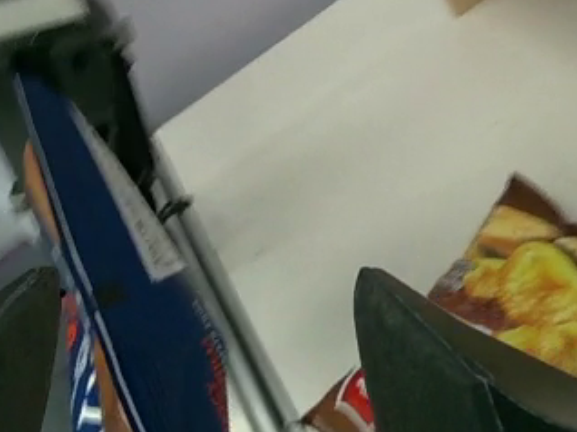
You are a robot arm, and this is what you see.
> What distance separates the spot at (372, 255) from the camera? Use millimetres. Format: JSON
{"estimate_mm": 688}
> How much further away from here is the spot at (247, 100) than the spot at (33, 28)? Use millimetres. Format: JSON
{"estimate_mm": 596}
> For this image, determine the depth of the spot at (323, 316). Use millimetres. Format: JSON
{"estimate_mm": 672}
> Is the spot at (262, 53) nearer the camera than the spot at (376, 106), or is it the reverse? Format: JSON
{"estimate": "spot at (376, 106)"}
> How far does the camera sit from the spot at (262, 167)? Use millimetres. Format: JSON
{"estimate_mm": 815}
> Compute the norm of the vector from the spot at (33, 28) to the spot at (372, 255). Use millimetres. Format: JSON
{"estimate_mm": 450}
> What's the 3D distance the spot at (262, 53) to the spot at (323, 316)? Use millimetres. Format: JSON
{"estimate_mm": 449}
